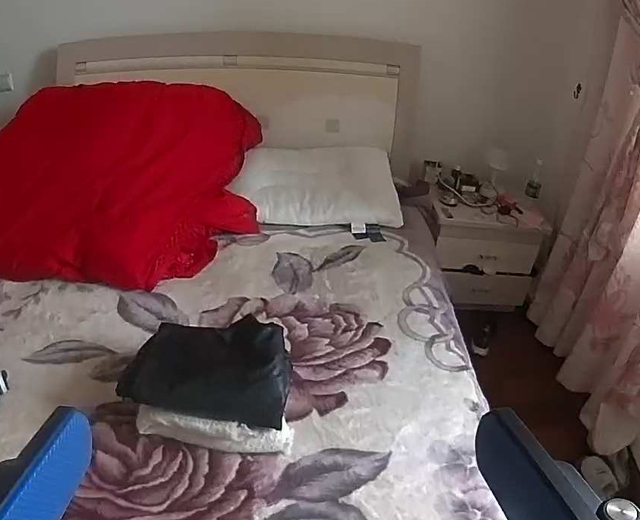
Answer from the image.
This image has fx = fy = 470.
is the red quilt near (106, 189) closer than 3 m to the camera
(Y/N)
Y
is the spot at pixel (123, 472) closer than 0.4 m to the camera
(Y/N)
N
is the spot at pixel (21, 74) closer than 0.7 m to the camera
(Y/N)
N
is the pillow near (324, 192) closer than 0.6 m to the camera
(Y/N)
N
